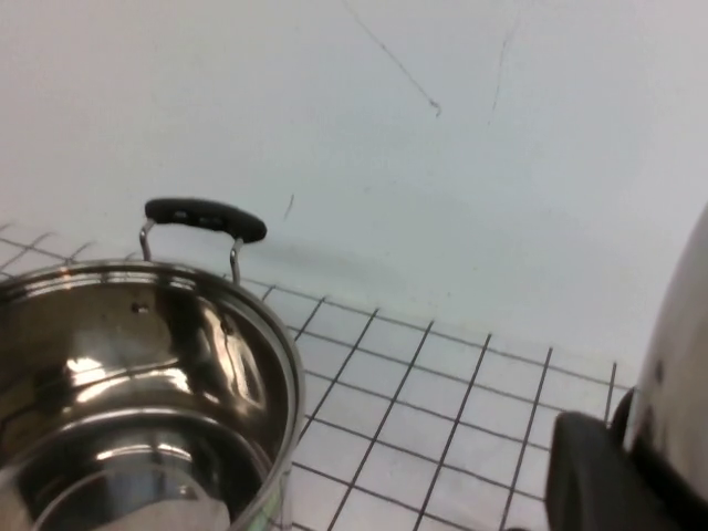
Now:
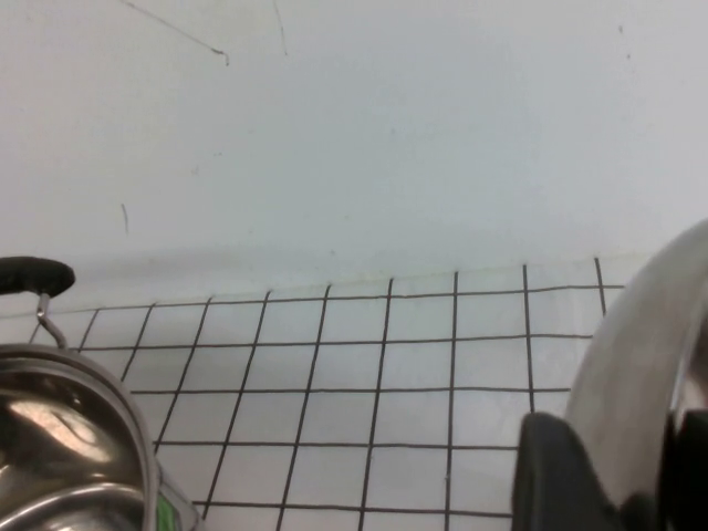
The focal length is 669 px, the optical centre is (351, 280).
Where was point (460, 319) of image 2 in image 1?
[545, 388]
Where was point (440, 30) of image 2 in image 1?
[632, 135]
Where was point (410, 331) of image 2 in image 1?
[498, 383]
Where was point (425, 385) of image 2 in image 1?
[500, 431]
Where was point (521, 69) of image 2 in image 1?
[686, 188]
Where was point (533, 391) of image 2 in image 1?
hidden
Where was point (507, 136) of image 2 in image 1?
[650, 240]
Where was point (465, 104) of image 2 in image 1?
[626, 201]
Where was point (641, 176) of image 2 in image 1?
out of view
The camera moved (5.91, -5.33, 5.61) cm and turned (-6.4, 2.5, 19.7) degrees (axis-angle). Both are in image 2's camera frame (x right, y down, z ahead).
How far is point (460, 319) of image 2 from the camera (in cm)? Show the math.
Same point in image 1: (545, 388)
Lens distortion: small
Corrected for the turn = (545, 388) rotated by (6.4, -2.5, -19.7) degrees = (525, 248)
Disparity in y = 248 - 319 = -71 px
Pixels from centre = 248 - 280 = -32 px
Depth = (focal length · move down - pixels from centre · move ahead) / disparity = (669 · (-5.33) - (-32) · 5.61) / (-71) = (-3565.77 - (-179.52)) / (-71) = -3386.25 / (-71) = 47.7 cm
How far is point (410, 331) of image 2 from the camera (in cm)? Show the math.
Same point in image 1: (498, 383)
Lens distortion: small
Corrected for the turn = (498, 383) rotated by (6.4, -2.5, -19.7) degrees = (480, 259)
Disparity in y = 259 - 331 = -72 px
Pixels from centre = 259 - 280 = -21 px
Depth = (focal length · move down - pixels from centre · move ahead) / disparity = (669 · (-5.33) - (-21) · 5.61) / (-72) = (-3565.77 - (-117.81)) / (-72) = -3447.96 / (-72) = 47.9 cm
